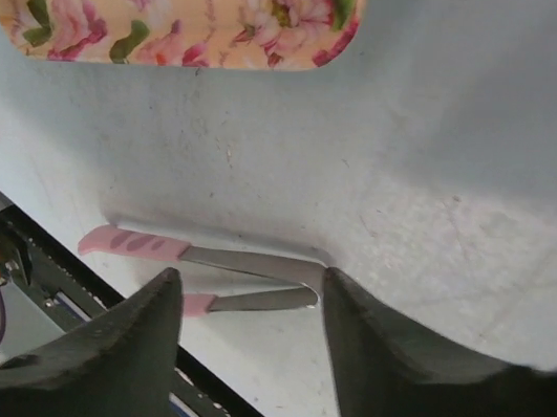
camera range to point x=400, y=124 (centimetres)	15
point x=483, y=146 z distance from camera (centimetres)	14
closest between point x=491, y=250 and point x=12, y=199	point x=491, y=250
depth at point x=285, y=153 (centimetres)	19
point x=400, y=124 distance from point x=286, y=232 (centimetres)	8
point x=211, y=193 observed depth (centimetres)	23
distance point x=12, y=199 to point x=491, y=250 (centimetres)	40
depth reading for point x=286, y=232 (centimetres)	21
